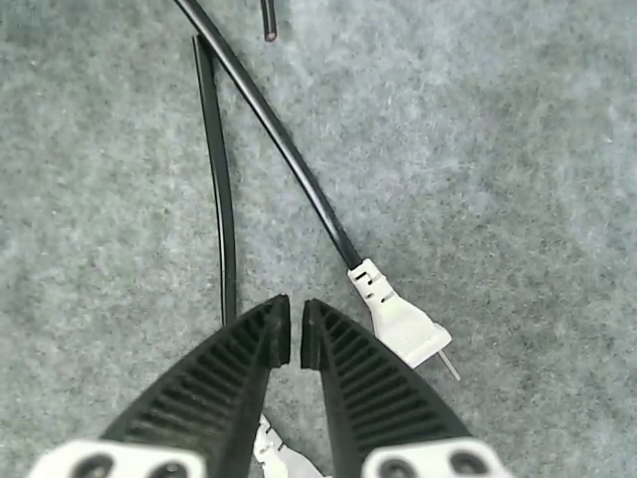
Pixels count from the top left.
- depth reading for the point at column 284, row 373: 0.162 m
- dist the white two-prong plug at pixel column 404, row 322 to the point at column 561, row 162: 0.082 m
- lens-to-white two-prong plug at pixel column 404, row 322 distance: 0.154 m
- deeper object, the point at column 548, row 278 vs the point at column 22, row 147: the point at column 548, row 278
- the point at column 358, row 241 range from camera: 0.159 m
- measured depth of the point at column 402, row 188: 0.159 m
